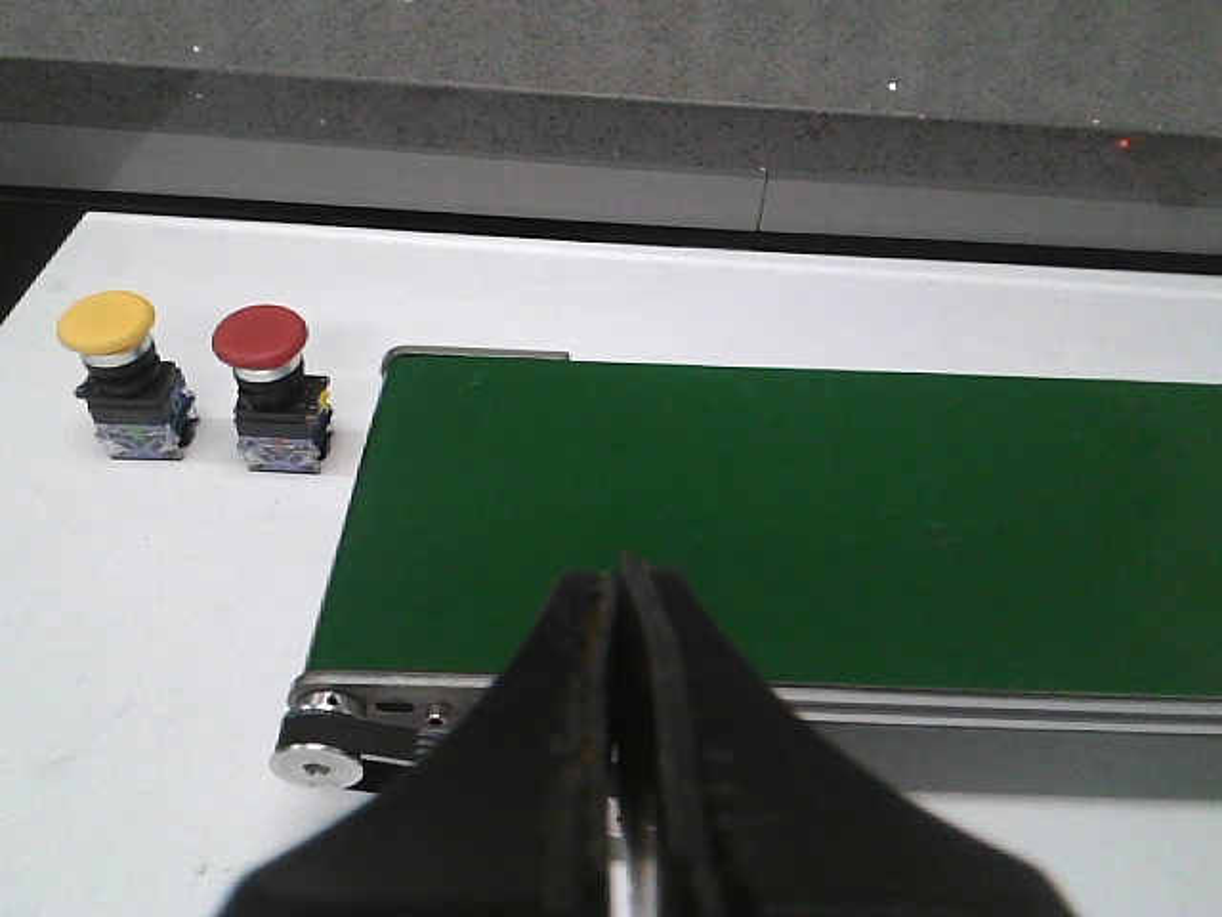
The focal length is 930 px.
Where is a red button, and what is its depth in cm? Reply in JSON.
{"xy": [260, 335], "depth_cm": 39.8}
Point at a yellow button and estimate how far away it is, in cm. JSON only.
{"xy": [107, 323], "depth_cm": 39.8}
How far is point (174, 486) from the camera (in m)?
0.43
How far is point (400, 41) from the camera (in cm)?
54.5
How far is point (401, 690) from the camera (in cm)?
29.7
